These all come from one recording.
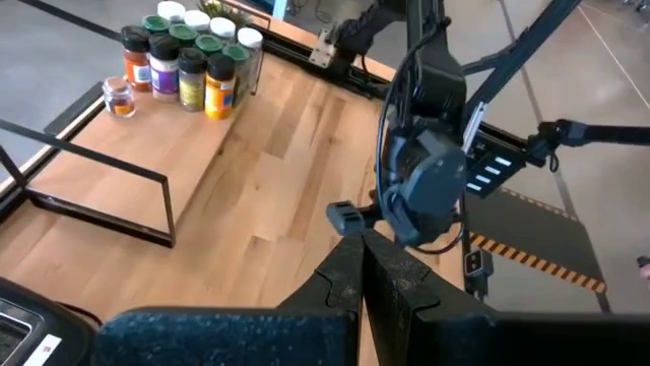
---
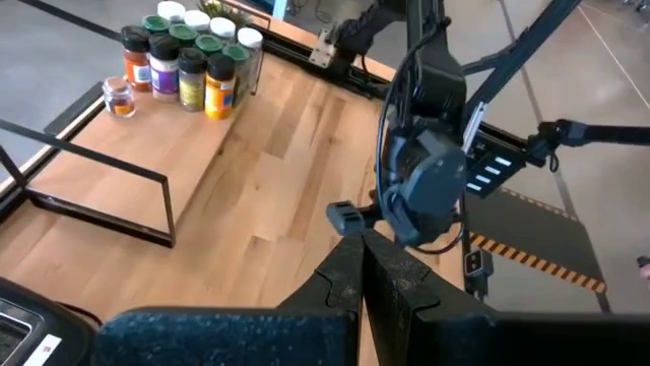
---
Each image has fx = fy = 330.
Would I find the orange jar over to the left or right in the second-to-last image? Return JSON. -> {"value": "left"}
